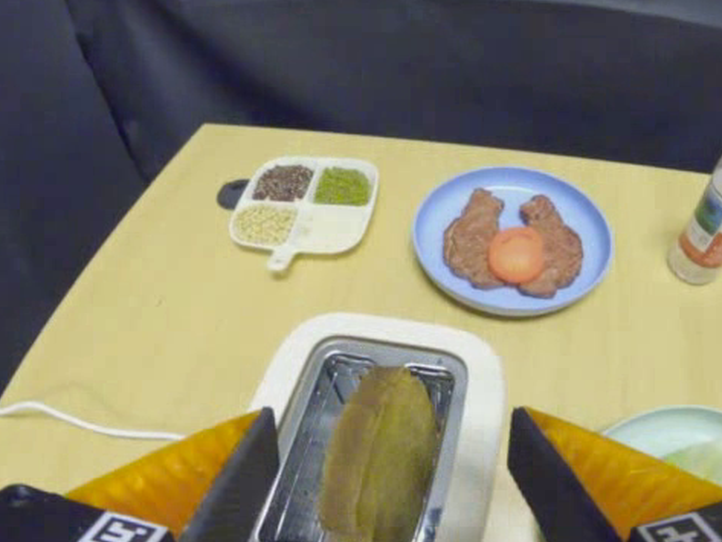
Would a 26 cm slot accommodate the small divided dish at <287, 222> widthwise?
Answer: yes
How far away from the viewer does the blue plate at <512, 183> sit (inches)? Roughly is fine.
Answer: around 22 in
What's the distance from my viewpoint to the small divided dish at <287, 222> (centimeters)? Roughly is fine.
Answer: around 52 cm
